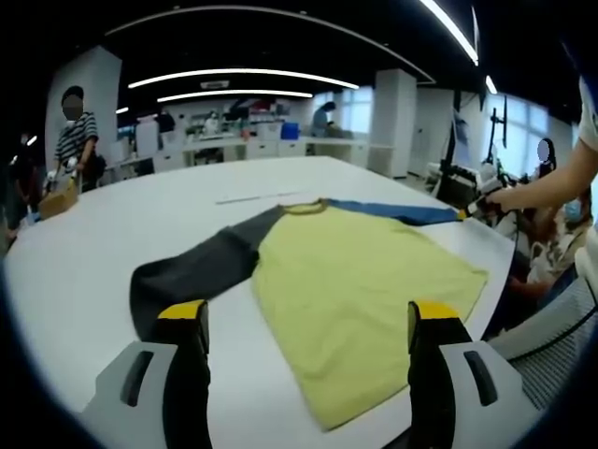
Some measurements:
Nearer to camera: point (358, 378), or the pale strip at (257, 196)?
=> point (358, 378)
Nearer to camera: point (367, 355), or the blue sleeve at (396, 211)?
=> point (367, 355)
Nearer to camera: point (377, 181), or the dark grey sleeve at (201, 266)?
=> dark grey sleeve at (201, 266)
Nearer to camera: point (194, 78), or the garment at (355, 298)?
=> garment at (355, 298)
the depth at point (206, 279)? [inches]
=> 9.6
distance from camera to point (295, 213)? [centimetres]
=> 45.6
